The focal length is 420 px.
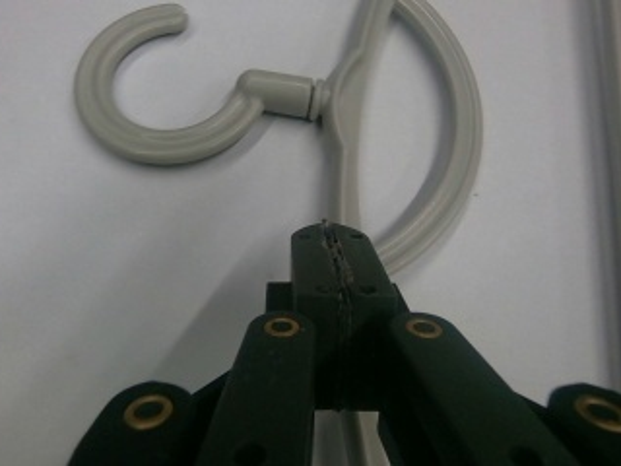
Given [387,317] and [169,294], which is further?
[169,294]

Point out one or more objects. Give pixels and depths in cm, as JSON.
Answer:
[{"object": "hook", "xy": [165, 146], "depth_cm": 13.8}]

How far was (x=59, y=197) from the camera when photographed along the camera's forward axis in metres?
0.131

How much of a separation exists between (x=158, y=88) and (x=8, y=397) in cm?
10.7

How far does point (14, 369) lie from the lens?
112 mm

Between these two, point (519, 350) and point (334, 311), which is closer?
point (334, 311)

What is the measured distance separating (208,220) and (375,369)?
75mm

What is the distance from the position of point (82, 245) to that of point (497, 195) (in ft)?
0.447

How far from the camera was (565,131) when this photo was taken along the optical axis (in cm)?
15.8

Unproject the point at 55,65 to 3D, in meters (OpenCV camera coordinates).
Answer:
(-0.093, -0.061, 0.148)

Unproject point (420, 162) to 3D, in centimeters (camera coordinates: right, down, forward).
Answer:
(3.8, -2.4, 14.7)

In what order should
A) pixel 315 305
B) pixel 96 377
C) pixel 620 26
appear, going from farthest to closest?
pixel 620 26 > pixel 96 377 > pixel 315 305

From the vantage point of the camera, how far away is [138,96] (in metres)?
0.146

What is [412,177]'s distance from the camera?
145 mm

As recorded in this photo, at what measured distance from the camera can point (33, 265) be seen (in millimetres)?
123

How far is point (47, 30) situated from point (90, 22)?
0.016 metres

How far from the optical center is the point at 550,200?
0.482 feet

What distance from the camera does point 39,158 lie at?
0.442ft
